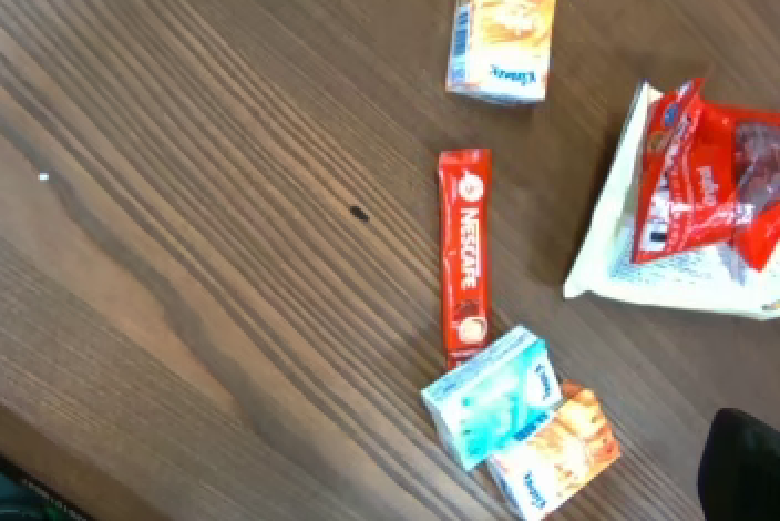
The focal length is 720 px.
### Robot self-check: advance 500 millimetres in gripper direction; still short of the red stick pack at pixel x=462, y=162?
no

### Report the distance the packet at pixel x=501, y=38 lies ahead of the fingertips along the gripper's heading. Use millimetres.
approximately 326 millimetres

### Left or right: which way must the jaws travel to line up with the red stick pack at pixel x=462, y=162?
right

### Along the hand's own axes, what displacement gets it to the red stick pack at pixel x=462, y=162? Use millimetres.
right by 69 millimetres; down by 94 millimetres; forward by 310 millimetres

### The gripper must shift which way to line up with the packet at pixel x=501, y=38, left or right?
right

